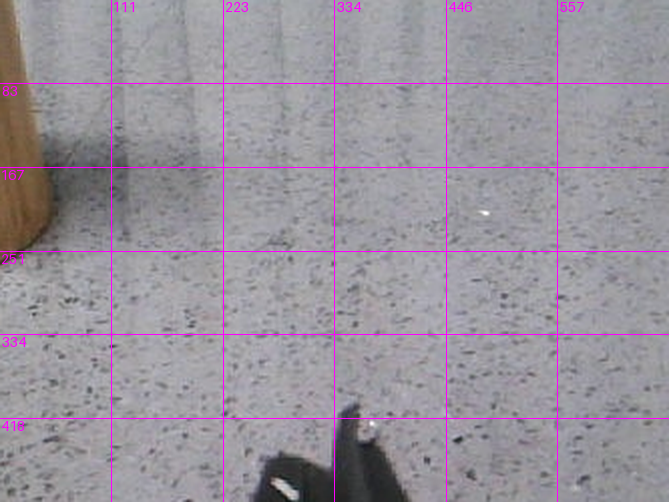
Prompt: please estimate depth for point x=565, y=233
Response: 30.3 cm

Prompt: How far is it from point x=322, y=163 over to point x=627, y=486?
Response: 17.7 cm

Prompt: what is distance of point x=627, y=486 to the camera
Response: 20.9 cm

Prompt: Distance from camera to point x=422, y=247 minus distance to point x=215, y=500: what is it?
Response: 9.0 cm

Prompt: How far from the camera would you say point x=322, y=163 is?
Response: 35.3 cm

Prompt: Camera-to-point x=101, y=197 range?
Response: 33.4 cm

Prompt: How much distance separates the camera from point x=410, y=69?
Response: 43.4 cm

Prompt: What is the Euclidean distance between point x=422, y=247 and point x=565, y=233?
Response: 4.4 cm

